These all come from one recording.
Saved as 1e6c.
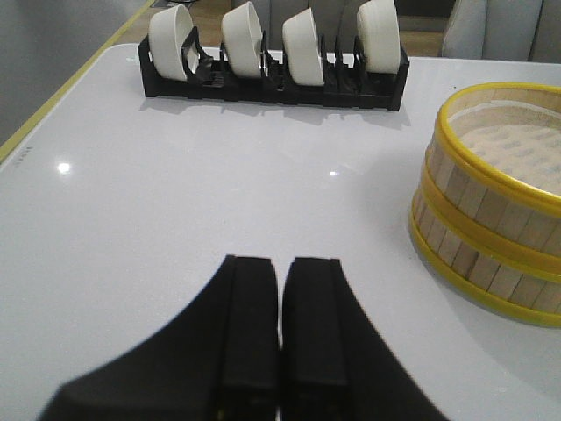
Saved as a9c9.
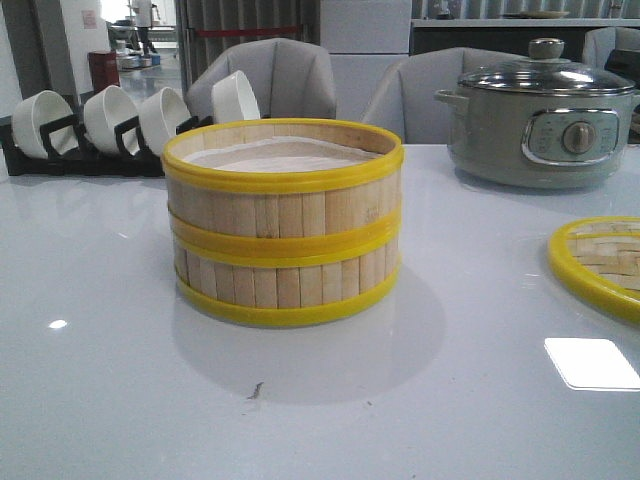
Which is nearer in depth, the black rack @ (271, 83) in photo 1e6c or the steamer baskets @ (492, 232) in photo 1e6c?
The steamer baskets

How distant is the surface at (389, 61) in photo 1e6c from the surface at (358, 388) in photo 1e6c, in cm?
63 centimetres

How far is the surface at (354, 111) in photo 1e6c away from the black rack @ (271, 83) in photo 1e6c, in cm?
14 centimetres

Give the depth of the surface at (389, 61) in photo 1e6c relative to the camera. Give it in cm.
64 centimetres

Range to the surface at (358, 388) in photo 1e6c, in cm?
7 centimetres

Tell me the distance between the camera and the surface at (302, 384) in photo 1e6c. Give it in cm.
7 centimetres

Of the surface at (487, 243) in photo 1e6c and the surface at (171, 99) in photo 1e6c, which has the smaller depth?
The surface at (487, 243) in photo 1e6c

